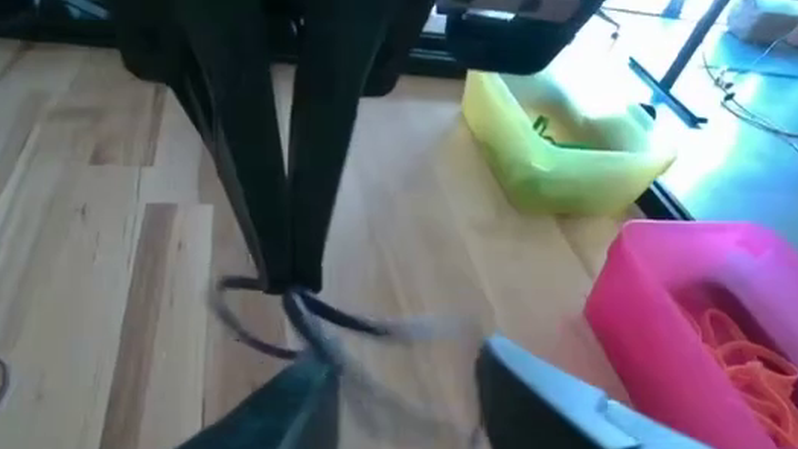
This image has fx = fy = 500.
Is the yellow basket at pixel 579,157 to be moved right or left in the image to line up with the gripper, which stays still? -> Left
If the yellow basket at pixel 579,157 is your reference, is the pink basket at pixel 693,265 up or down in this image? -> Down
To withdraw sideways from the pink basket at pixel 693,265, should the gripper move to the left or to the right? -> Left
